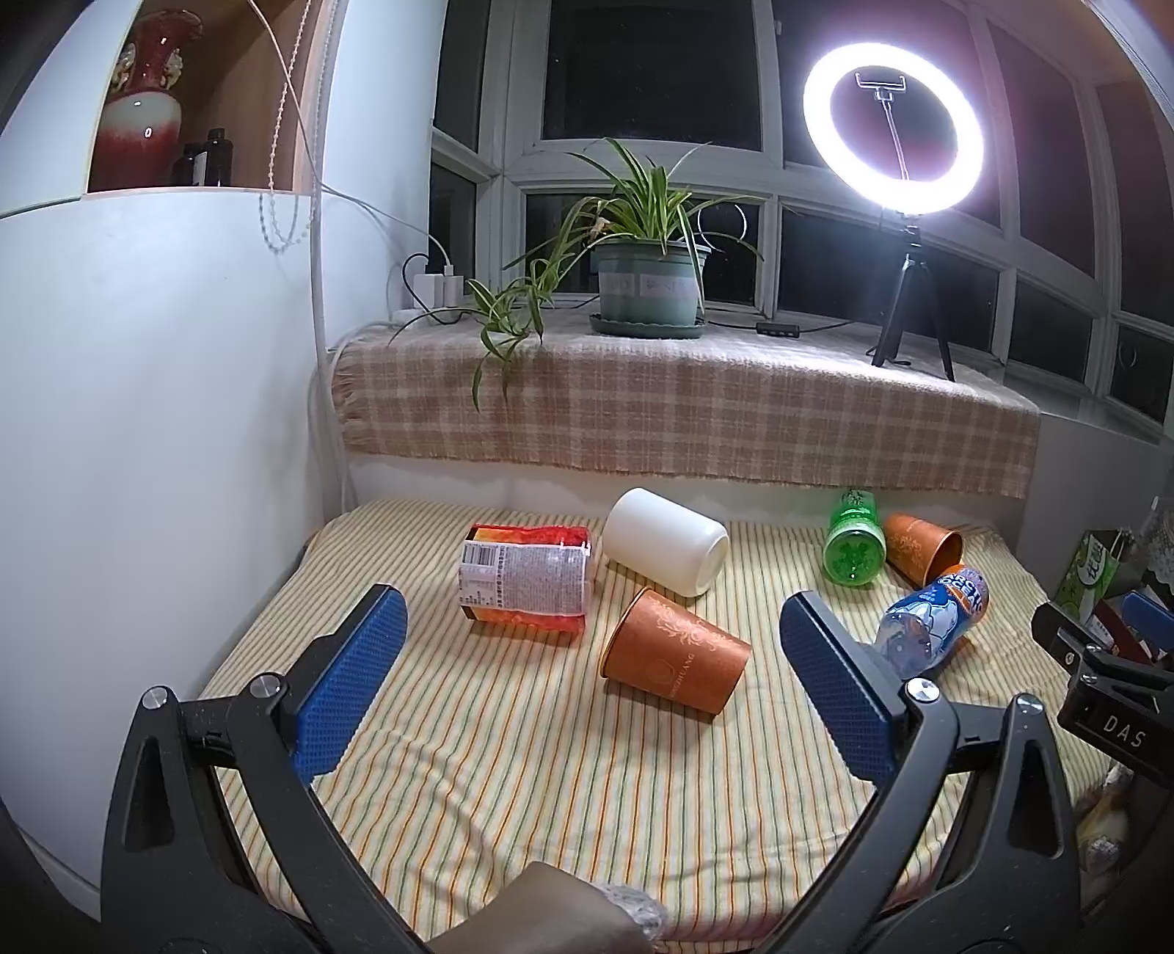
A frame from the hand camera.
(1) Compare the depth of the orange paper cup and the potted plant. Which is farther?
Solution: the potted plant
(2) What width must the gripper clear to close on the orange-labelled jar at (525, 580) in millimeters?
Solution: approximately 97 mm
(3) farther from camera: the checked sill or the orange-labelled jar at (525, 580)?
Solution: the checked sill
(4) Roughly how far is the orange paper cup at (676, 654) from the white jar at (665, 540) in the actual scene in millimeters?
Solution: approximately 128 mm
